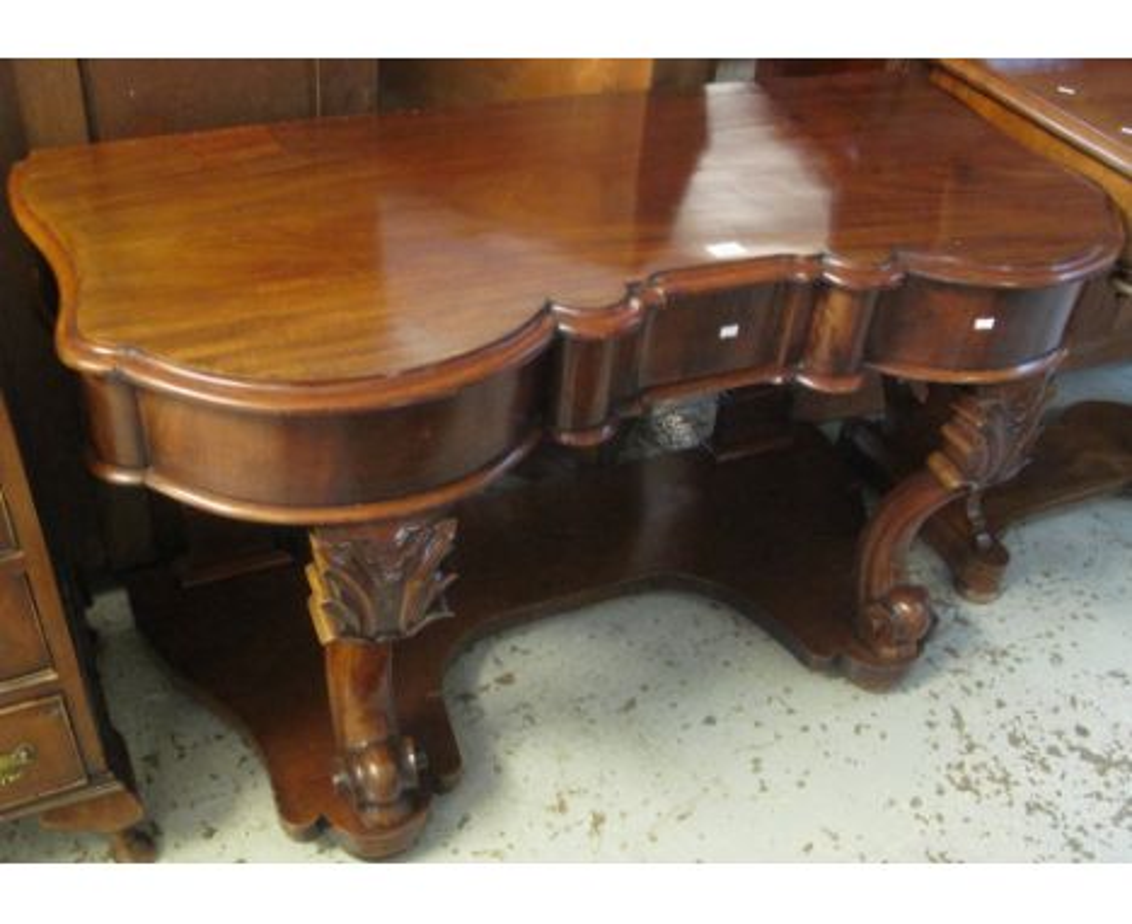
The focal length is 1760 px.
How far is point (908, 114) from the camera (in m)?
2.503
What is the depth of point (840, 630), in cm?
276.5
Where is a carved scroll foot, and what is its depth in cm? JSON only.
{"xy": [361, 666], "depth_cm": 224.9}
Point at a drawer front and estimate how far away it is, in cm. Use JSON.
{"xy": [712, 335], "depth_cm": 214.8}
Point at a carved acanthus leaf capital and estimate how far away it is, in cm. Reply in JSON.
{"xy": [378, 579], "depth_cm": 206.4}
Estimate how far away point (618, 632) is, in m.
2.832
